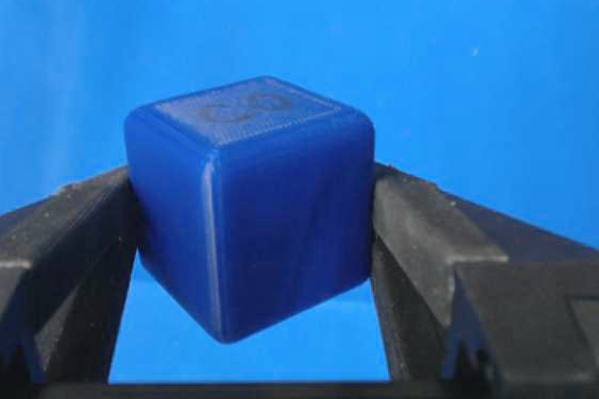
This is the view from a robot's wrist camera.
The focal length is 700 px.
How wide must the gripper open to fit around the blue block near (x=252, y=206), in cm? About 4.4 cm across.
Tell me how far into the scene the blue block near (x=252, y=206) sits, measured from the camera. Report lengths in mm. 120 mm or so.
